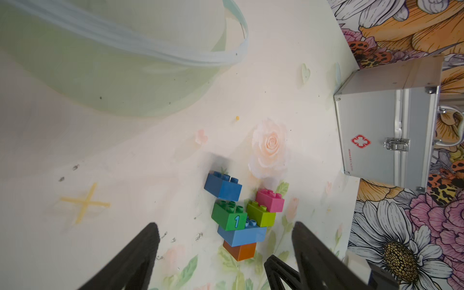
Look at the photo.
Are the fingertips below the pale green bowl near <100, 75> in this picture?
Yes.
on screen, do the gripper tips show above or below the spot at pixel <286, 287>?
Above.
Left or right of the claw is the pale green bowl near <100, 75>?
Left.
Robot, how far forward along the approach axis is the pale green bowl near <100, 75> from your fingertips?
About 3.2 in.
